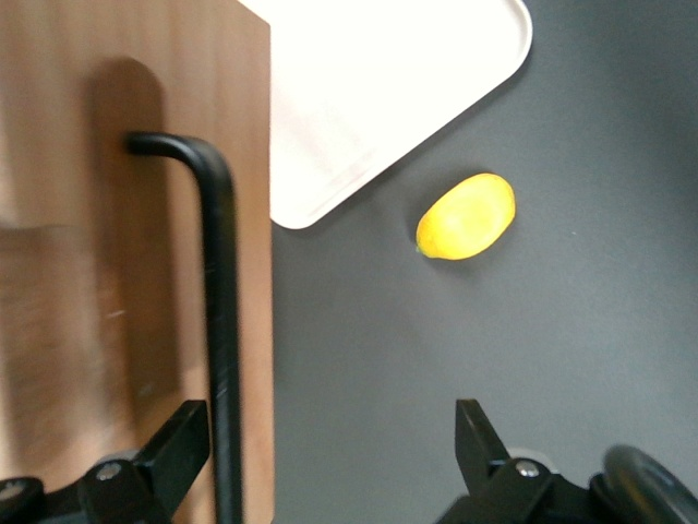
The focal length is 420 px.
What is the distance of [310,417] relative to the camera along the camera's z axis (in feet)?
1.47

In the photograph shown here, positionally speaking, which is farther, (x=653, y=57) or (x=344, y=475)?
(x=344, y=475)

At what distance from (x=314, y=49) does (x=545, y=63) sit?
7.47 inches

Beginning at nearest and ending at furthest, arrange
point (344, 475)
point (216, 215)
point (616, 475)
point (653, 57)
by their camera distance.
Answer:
1. point (616, 475)
2. point (216, 215)
3. point (653, 57)
4. point (344, 475)

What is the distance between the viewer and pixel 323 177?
0.39 metres

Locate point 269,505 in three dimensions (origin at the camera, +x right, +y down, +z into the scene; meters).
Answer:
(-0.044, 0.128, 0.219)

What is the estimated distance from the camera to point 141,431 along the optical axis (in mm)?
143

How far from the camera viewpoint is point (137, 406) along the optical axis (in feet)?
0.47

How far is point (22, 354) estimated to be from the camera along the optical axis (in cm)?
10.8

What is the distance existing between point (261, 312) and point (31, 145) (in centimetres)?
11.8

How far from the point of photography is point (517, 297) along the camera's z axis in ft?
1.19

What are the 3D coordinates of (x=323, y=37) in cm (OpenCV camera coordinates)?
(-2.6, -19.4, 36.0)

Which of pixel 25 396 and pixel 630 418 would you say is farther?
pixel 630 418

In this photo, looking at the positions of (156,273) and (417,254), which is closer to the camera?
(156,273)

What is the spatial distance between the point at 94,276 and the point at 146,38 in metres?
0.08

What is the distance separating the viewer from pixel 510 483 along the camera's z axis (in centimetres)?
9.0

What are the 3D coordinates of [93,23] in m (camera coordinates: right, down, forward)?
(-0.074, -0.068, 0.119)

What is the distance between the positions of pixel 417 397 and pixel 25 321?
35.5cm

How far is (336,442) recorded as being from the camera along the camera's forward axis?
446 mm

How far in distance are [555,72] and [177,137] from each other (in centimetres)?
30.3

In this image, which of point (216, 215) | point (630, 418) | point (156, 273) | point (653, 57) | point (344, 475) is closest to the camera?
point (216, 215)

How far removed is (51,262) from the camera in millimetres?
113

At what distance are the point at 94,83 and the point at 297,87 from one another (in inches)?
10.87
